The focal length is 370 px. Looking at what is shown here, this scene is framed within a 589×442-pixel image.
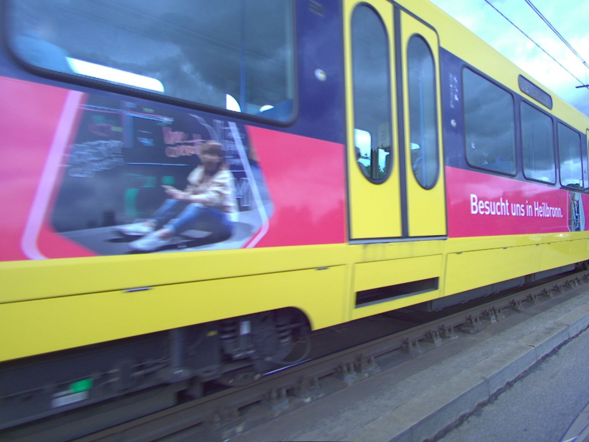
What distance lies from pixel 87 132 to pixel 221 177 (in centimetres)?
69

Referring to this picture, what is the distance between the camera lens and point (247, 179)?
219cm

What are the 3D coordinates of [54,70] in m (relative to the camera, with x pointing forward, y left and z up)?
(1.64, 1.05, 0.64)

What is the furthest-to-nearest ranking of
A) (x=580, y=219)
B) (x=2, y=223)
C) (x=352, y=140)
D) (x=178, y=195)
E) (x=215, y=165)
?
1. (x=580, y=219)
2. (x=352, y=140)
3. (x=215, y=165)
4. (x=178, y=195)
5. (x=2, y=223)

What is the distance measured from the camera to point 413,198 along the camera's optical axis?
3.22 m

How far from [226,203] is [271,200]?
28cm

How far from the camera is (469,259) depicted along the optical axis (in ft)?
12.7

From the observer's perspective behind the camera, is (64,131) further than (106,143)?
No

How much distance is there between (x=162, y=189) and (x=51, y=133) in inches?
19.7

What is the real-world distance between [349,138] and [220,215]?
1.16 m

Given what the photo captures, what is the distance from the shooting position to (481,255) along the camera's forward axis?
4055 millimetres

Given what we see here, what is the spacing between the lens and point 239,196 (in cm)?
222

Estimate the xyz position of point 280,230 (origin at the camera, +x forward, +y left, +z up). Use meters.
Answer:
(2.36, 0.09, -0.06)

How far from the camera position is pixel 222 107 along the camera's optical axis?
6.64 ft

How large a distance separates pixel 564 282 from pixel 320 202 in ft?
24.7

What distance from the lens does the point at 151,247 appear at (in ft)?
5.92

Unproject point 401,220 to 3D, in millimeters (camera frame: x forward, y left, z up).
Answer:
(3133, -931, 3)

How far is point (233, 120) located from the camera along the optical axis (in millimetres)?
2129

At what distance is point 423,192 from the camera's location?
10.9 feet

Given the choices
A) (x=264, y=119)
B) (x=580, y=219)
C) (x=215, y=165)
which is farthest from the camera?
(x=580, y=219)

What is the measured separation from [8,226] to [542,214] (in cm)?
616

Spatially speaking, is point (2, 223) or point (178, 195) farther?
point (178, 195)
